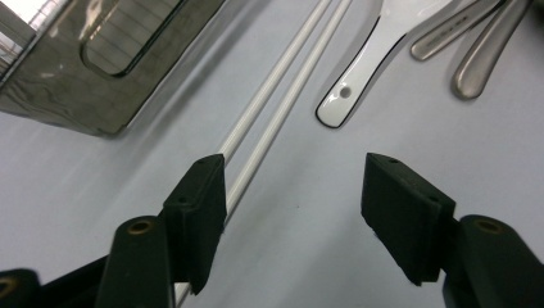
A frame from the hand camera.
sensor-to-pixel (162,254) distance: 5.7cm
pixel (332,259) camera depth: 15.5cm
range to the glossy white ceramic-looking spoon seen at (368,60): 15.6cm
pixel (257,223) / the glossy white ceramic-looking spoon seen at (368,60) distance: 11.2cm
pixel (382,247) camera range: 15.5cm
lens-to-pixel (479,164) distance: 15.8cm
